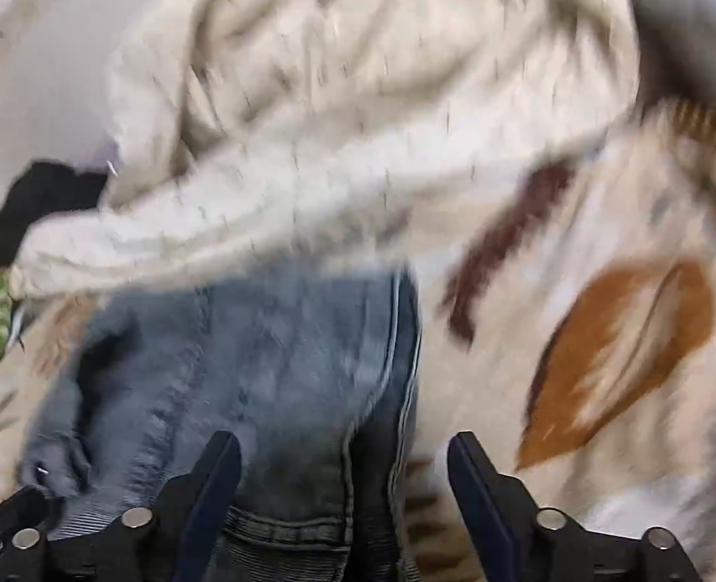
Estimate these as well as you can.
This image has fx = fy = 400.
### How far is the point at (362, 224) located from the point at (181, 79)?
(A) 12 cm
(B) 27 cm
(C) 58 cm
B

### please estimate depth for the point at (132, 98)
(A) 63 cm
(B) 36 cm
B

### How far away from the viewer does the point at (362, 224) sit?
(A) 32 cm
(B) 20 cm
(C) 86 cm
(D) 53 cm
A

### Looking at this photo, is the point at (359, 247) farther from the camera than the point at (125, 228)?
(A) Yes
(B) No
B

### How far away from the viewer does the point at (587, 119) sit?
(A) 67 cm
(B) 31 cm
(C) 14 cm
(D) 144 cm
B

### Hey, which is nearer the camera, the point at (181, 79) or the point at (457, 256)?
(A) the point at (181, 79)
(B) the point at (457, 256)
B

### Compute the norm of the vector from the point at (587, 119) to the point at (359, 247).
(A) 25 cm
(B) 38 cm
A

